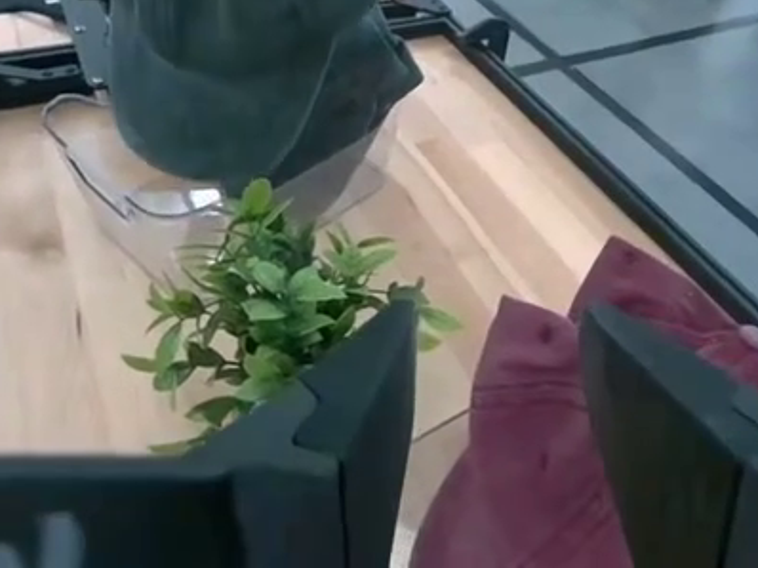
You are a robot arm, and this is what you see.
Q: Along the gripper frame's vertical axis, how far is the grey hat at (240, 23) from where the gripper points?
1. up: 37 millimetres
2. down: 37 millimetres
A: 1.
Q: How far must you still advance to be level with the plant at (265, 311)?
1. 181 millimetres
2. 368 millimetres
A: 1.
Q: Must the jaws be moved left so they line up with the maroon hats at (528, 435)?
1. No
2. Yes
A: 1.
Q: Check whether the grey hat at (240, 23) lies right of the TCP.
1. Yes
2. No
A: 2.
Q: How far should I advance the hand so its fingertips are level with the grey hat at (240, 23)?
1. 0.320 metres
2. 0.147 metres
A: 1.
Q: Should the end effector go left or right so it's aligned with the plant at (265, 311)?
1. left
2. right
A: 1.
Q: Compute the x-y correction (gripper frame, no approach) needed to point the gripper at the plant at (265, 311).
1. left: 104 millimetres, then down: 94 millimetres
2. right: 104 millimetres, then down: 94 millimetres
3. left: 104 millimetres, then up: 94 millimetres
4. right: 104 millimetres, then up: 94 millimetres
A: 1.
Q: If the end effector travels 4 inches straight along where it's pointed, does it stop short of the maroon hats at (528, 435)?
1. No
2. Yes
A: 2.
